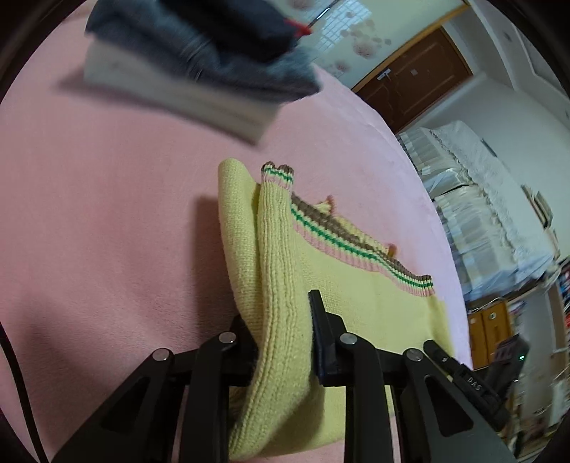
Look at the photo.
The folded yellow knit sweater near (356, 296) is more remote from the camera than point (219, 238) by 4 cm.
By my estimate, the pink bed near (107, 214) is 10 cm from the camera.
Measured from the camera, point (162, 380) is 5 cm away.
Going straight from the pink bed near (107, 214) to the door near (417, 93) covers 317 cm.
